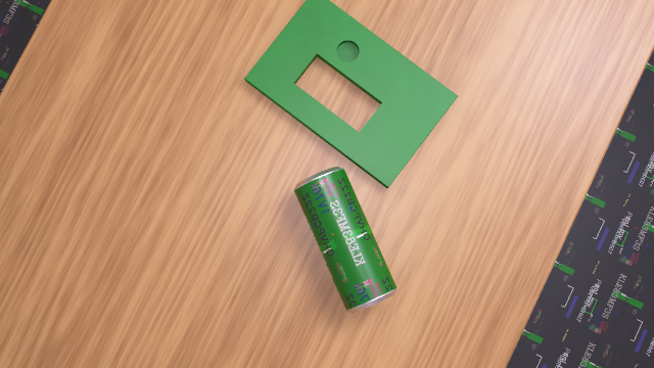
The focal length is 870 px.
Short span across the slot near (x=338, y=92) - 3.8 cm
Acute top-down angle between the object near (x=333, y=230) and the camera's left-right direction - 66 degrees
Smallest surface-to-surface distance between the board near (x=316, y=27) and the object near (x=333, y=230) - 1.6 cm
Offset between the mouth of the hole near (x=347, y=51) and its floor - 0.8 cm
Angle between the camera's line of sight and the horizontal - 84 degrees
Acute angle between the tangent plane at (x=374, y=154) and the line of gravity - 90 degrees
